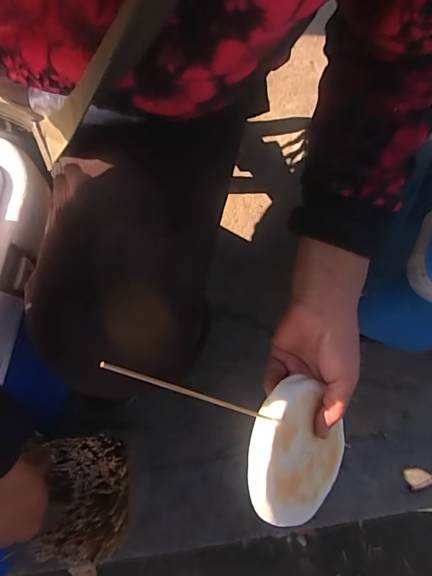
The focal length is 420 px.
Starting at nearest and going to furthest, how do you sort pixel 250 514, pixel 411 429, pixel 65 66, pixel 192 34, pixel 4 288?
pixel 192 34 < pixel 65 66 < pixel 4 288 < pixel 250 514 < pixel 411 429

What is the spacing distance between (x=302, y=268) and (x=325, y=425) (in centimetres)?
13.2

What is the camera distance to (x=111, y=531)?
42.0 cm

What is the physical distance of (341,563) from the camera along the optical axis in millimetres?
795

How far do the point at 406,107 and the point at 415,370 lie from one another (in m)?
0.555

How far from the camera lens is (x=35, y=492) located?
351 millimetres

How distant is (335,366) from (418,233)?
20.6cm

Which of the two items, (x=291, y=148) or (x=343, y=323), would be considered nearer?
(x=343, y=323)

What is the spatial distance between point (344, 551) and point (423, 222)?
2.255ft

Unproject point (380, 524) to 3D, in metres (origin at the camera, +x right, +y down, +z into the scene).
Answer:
(0.333, 0.480, 0.820)

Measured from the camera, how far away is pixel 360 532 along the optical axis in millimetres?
814

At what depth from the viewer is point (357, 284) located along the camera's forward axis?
0.346 metres

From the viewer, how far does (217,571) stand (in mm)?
770

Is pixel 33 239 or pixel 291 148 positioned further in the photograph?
pixel 291 148

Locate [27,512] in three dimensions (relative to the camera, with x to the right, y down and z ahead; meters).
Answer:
(-0.167, 0.199, 0.349)

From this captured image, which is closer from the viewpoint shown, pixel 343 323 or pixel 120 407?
pixel 343 323

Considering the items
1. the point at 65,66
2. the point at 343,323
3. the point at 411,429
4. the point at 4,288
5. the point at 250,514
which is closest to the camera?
the point at 65,66

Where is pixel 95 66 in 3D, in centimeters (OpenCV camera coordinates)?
(-6.8, -12.2, 24.4)

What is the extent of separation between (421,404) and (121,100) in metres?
0.717

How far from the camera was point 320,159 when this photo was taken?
35.6 cm

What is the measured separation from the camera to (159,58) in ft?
0.813

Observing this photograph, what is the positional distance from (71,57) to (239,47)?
101 millimetres

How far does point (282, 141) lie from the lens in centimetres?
82.0
